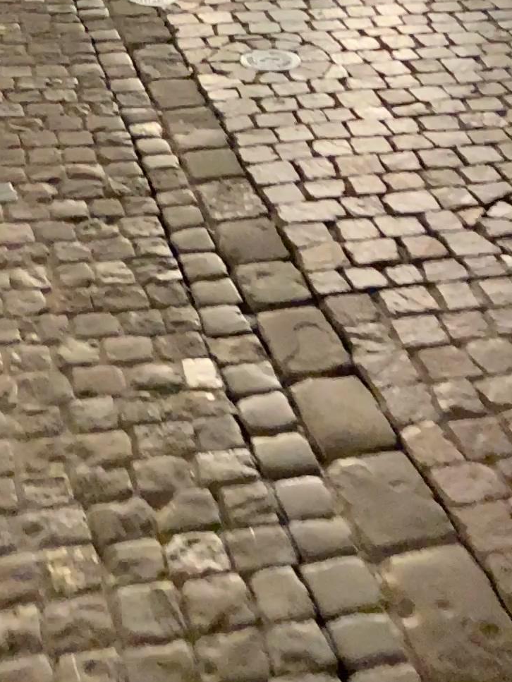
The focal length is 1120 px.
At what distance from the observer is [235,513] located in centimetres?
181

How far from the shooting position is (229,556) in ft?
5.66

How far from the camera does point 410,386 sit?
2.12 m

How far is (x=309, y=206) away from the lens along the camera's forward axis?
2721 millimetres

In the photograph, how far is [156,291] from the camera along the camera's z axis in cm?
237

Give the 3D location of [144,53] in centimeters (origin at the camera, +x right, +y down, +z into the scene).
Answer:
(-35, -91, 356)

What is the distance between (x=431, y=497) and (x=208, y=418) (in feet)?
1.39

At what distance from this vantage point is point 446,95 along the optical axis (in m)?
3.36

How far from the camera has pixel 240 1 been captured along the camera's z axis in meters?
4.03

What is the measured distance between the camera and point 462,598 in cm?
167

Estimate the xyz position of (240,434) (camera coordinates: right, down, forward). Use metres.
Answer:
(-0.03, 0.16, 1.98)

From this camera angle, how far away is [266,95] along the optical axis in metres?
3.31

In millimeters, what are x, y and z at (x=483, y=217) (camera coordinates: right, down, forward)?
(544, -295, 2704)
